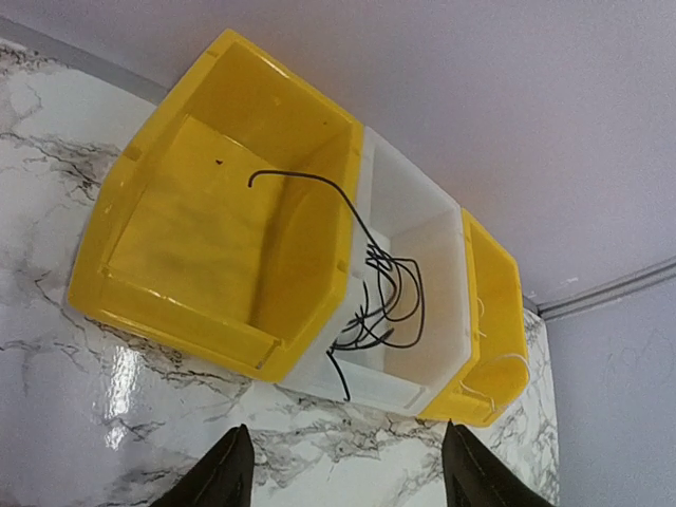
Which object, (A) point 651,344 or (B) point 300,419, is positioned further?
(A) point 651,344

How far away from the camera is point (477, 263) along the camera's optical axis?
35.5 cm

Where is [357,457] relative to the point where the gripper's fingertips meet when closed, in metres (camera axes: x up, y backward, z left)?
(-0.094, -0.145, -0.008)

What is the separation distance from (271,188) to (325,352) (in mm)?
141

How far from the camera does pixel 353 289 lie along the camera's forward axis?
183 millimetres

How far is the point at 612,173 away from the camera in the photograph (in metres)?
0.309

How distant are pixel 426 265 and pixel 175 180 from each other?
0.680 feet

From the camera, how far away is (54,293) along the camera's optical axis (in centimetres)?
14.5

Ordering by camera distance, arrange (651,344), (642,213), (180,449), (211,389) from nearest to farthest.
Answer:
(180,449)
(211,389)
(642,213)
(651,344)

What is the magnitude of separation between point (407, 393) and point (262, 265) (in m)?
0.134

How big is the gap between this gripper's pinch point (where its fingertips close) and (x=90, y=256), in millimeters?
124

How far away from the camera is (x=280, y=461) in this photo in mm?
199

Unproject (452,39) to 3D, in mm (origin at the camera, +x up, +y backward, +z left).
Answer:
(154, -209, -75)

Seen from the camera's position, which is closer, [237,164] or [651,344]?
[237,164]

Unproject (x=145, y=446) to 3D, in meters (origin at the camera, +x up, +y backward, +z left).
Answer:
(-0.098, -0.151, 0.105)

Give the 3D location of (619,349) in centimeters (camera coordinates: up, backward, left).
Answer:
(-17.0, -53.2, -52.8)

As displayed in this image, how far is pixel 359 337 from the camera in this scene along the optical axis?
0.897 ft

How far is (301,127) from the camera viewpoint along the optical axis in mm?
244

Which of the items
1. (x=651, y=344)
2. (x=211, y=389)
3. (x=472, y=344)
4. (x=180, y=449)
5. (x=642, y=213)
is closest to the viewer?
(x=180, y=449)

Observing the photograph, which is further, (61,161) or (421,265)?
(421,265)

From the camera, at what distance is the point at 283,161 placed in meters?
0.273

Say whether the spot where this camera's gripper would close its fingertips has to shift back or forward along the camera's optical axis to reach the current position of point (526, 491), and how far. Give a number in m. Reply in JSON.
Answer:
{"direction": "back", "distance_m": 0.038}

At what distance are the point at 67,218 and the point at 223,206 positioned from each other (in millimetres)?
107

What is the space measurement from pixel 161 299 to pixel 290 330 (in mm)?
69

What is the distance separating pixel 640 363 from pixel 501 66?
0.613 metres

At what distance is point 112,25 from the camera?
0.187 metres

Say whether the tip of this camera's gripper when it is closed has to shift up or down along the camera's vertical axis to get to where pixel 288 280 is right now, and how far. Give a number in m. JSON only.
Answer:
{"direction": "up", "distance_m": 0.041}
